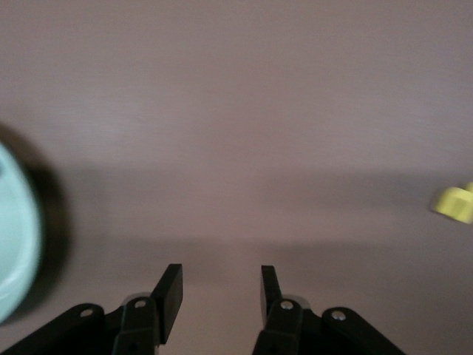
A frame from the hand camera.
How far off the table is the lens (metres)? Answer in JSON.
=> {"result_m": 0.245}
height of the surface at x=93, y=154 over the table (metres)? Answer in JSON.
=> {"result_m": 0.000}
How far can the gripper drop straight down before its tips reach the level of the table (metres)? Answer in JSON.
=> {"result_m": 0.087}
